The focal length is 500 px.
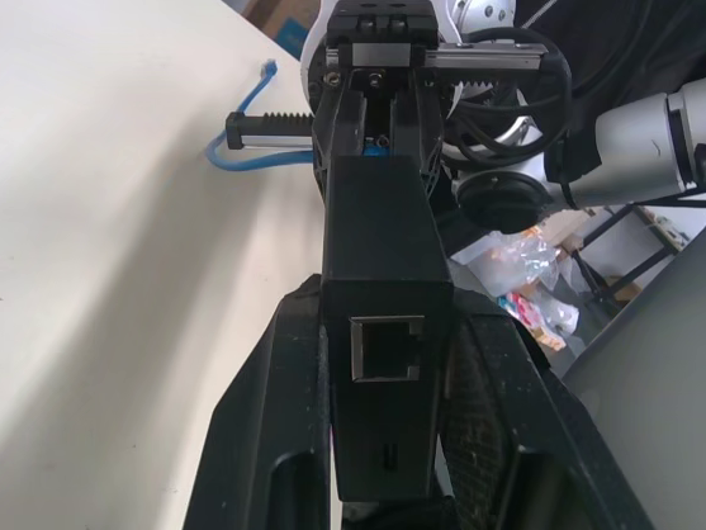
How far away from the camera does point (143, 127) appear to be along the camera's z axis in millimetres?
330

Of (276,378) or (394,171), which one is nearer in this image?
(276,378)

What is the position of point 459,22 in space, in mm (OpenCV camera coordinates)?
(51, -116, 236)

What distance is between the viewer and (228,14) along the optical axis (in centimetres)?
59.4

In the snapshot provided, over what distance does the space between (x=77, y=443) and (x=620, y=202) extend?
0.351m

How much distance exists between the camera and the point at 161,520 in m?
0.186

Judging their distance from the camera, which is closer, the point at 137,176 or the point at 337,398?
the point at 337,398

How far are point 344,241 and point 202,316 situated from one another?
19.4 centimetres

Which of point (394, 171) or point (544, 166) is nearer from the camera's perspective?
point (394, 171)

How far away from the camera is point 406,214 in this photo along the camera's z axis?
92 millimetres

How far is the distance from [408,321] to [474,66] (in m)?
0.132

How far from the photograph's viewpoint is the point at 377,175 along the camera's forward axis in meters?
0.105

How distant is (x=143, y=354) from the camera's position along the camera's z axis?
22.4 centimetres

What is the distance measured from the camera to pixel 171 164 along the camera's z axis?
324 millimetres

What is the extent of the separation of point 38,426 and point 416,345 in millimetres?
164

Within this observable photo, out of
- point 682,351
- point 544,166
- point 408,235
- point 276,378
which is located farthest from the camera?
point 544,166

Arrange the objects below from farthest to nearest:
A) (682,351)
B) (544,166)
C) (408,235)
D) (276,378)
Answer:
(544,166), (682,351), (408,235), (276,378)

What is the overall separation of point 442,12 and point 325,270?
16.1 cm

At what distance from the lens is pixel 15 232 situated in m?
0.218

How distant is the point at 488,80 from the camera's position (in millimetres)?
184

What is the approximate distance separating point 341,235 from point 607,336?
0.858ft

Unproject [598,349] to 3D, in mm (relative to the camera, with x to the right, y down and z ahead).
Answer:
(144, 49, 296)

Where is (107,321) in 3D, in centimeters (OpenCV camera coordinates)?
(-11.1, 2.6, 22.2)
